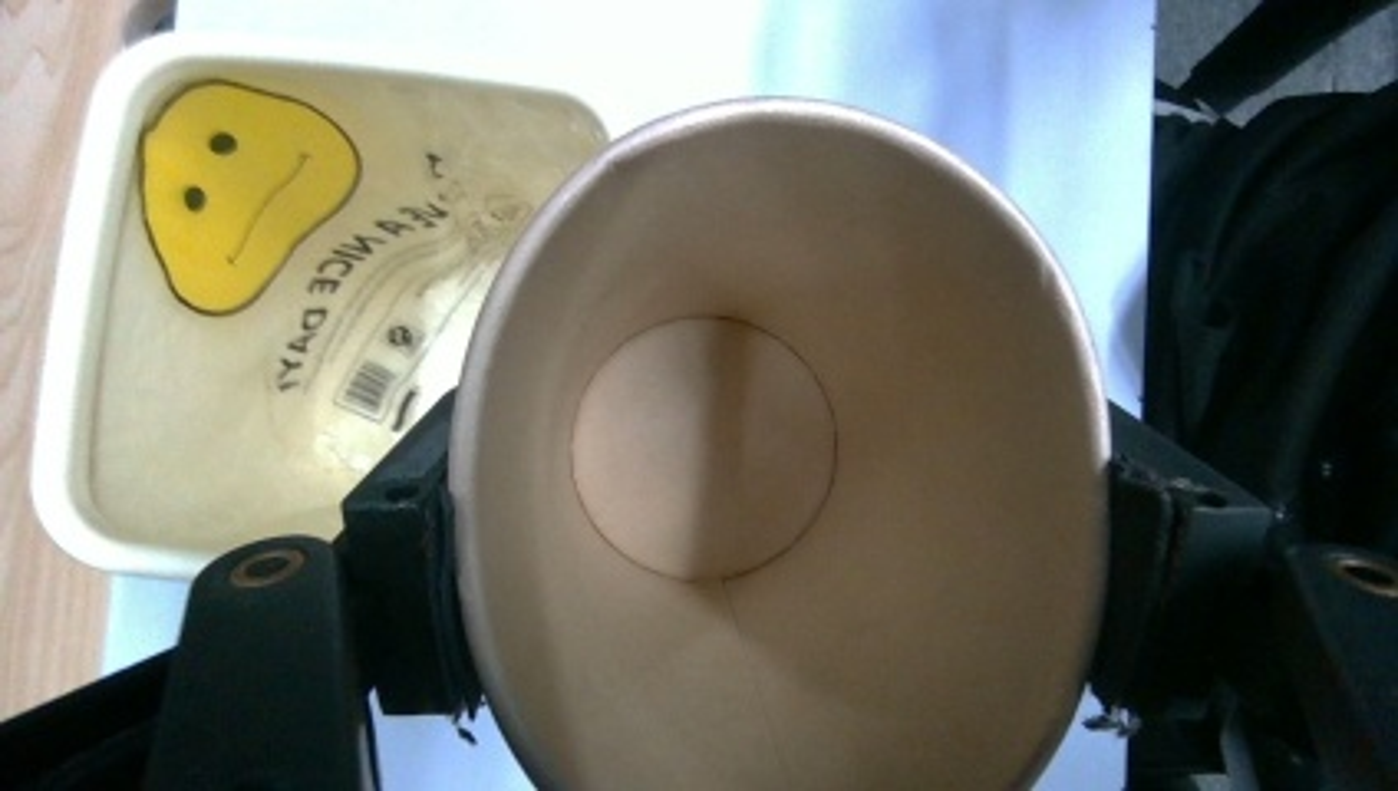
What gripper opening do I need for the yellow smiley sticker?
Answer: 6.8cm
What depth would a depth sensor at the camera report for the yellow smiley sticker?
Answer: 24.6cm
